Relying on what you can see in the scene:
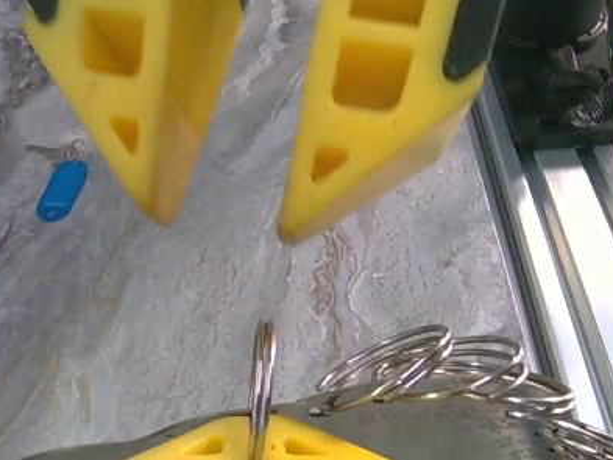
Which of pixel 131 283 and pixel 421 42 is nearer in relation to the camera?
pixel 421 42

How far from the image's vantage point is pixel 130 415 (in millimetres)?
264

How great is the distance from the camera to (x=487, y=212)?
12.54 inches

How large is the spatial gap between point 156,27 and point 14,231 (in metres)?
0.291

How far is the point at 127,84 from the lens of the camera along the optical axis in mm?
94

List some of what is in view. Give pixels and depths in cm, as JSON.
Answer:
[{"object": "blue key", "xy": [60, 187], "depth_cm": 35.8}]

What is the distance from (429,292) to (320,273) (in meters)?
0.052

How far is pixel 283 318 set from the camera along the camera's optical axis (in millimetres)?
289

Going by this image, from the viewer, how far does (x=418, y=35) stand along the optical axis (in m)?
0.090

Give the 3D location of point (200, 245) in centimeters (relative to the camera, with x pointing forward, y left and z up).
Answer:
(32.3, 5.7, -0.8)

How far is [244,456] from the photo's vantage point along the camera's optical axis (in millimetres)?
77

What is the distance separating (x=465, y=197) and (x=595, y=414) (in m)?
0.121

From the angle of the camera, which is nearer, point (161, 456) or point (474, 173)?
point (161, 456)

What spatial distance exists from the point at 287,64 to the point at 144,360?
230 mm

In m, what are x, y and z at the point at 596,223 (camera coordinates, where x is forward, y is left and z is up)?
(0.308, -0.138, 0.003)

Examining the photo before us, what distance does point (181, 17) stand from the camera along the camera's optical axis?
3.91 inches

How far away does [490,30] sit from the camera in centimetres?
8.9

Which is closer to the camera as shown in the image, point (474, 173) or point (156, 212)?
point (156, 212)
